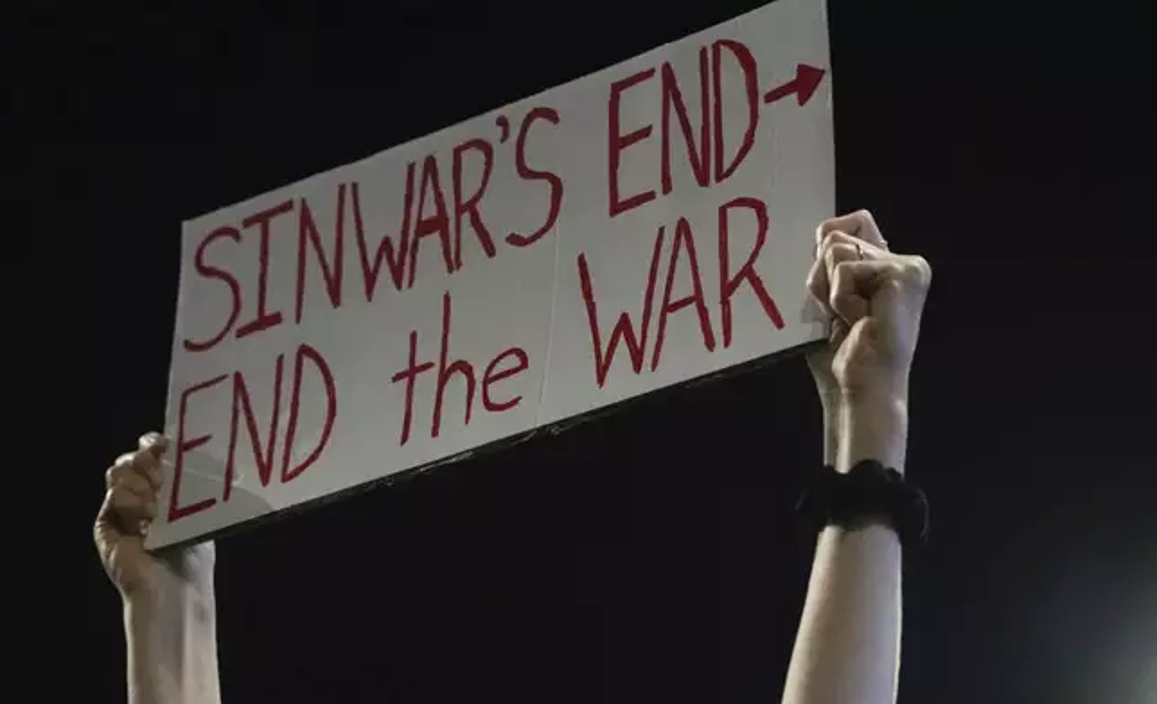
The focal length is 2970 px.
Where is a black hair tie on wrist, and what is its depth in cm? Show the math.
Position in the image: (865, 501)
Edge pixels: (803, 492), (927, 512)
Apparent size = sqrt((927 - 803)^2 + (512 - 492)^2) = 126 px
Real size: about 8.3 cm
Depth = focal length * real size / apparent size = 2970 * 8.3 / 126 = 195.6 cm
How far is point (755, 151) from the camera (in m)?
2.14
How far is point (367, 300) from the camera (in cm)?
229.1
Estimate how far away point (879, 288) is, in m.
2.03
